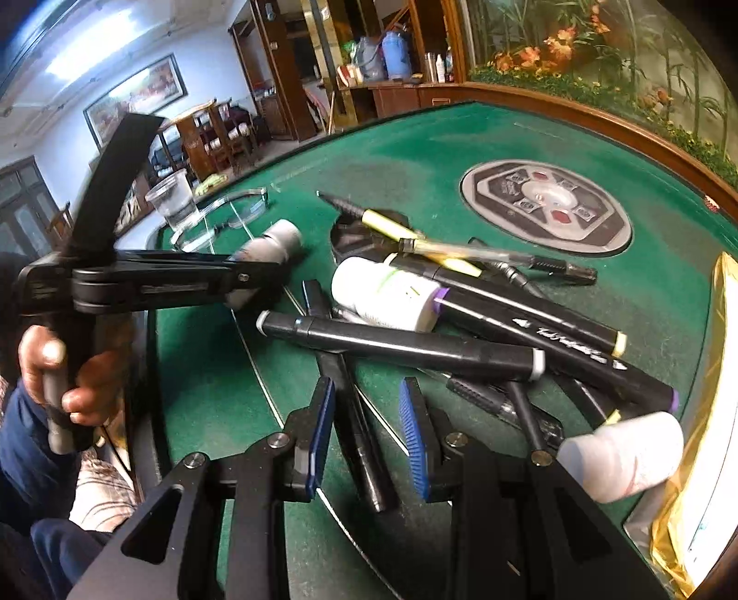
depth at point x=138, y=228 = 273.0 cm
distance camera to the slim black pen located at x=355, y=425 = 12.0 cm
point x=306, y=227 camera distance = 26.1 cm
range delta point x=228, y=114 minus point x=154, y=454 = 233.5 cm
point x=602, y=349 z-depth = 9.8 cm
viewer distance to point x=259, y=245 = 19.5 cm
viewer distance to point x=347, y=101 = 180.0 cm
